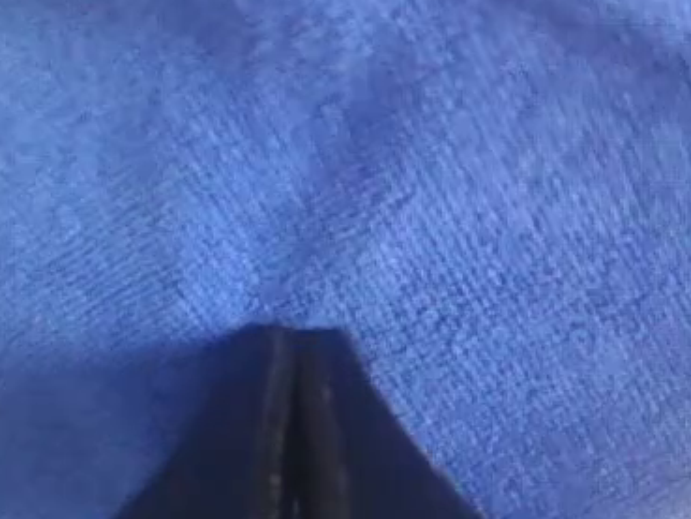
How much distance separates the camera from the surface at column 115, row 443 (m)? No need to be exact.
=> It's about 0.12 meters away.
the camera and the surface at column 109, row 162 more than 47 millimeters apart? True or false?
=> True
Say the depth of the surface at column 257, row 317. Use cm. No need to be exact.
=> Its depth is about 11 centimeters.
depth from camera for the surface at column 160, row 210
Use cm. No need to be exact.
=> The depth is 11 centimeters.
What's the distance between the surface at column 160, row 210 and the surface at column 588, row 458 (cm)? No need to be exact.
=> ~6 centimeters
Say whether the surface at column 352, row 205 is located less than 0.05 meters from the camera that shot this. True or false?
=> False
